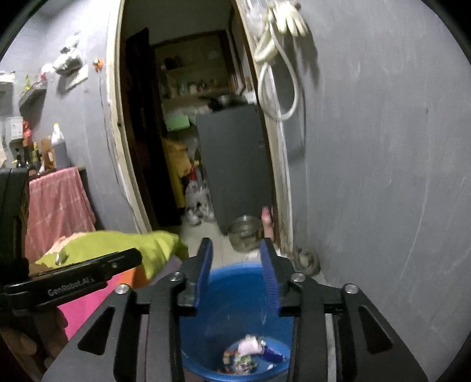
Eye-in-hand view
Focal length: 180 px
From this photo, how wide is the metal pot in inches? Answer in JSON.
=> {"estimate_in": 8.3}
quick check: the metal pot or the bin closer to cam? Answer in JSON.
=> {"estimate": "bin"}
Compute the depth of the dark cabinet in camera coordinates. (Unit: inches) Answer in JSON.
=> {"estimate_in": 45.4}
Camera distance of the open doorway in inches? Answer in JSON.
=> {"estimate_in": 70.2}
